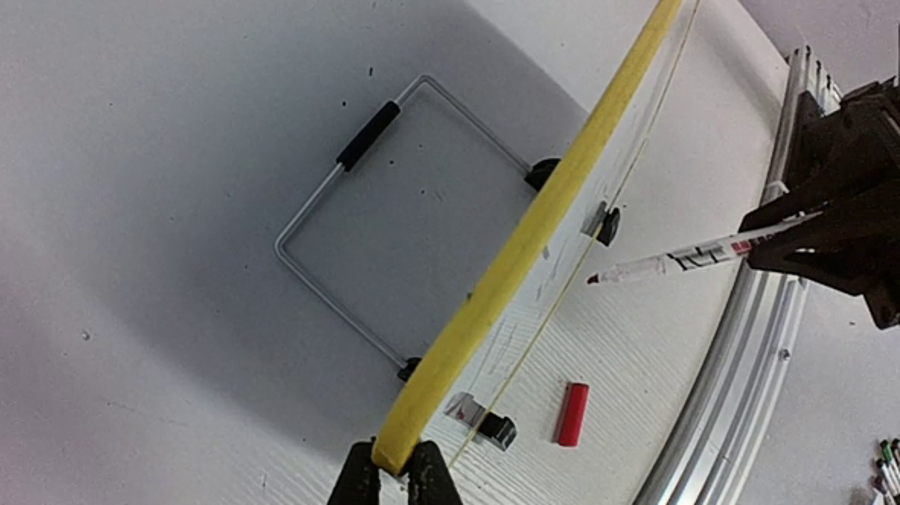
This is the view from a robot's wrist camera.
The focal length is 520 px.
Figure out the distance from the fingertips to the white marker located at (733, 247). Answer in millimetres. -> 168
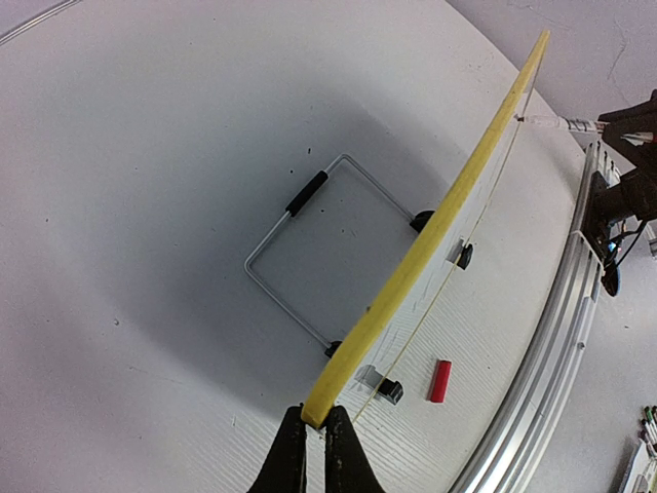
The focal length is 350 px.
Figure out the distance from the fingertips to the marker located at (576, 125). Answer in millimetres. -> 266
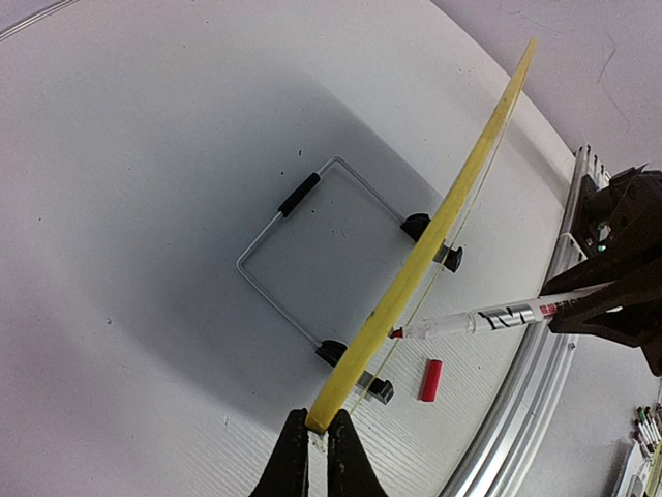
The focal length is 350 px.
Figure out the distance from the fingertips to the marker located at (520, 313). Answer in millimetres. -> 91
